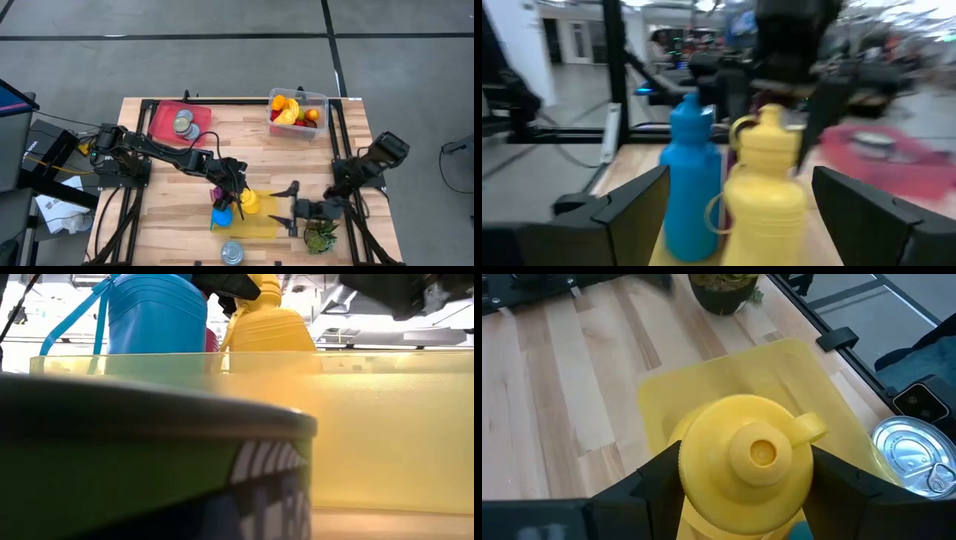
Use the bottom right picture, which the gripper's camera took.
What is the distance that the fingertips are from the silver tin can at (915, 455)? About 227 millimeters
